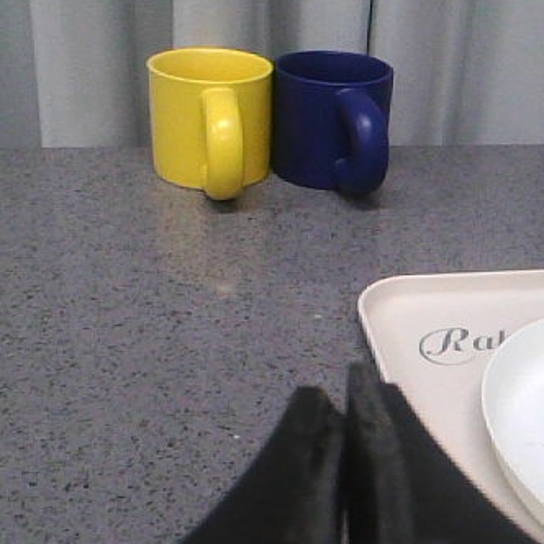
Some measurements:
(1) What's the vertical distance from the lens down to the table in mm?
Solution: 239mm
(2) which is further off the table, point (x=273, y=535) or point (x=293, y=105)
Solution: Point (x=273, y=535)
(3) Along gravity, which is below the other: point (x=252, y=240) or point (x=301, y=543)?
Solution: Point (x=252, y=240)
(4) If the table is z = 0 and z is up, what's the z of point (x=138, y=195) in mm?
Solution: 0mm
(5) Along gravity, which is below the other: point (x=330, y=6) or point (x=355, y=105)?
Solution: Point (x=355, y=105)
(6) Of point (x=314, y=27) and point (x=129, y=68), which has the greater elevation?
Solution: Point (x=314, y=27)
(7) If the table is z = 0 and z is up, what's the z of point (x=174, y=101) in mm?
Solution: 64mm
